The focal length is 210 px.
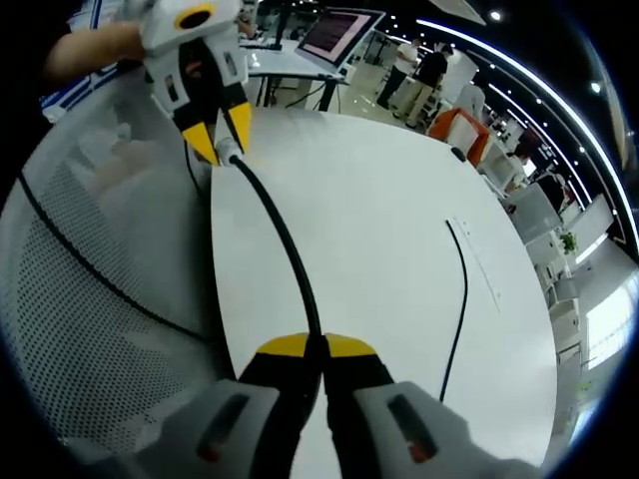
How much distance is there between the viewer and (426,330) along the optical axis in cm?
29.0

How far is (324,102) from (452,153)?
686mm

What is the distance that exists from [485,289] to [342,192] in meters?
0.42

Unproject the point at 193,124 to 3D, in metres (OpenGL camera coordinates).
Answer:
(-0.104, 0.097, -0.131)

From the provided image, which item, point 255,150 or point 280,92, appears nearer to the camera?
point 255,150

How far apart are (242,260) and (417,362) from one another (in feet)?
0.98

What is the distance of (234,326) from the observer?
222 mm

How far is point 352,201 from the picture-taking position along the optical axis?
39.4 cm

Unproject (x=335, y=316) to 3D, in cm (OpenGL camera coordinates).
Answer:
(2.2, -10.0, -26.6)

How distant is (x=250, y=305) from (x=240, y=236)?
103 mm

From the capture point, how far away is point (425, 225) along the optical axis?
0.43 m

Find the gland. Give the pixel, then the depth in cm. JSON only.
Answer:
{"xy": [228, 154], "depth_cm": 15.4}

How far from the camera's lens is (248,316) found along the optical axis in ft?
0.77

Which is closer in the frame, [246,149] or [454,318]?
[246,149]

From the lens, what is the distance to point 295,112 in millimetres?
542

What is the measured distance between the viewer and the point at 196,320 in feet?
0.66

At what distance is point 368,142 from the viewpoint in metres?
0.56

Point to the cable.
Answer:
(290,249)
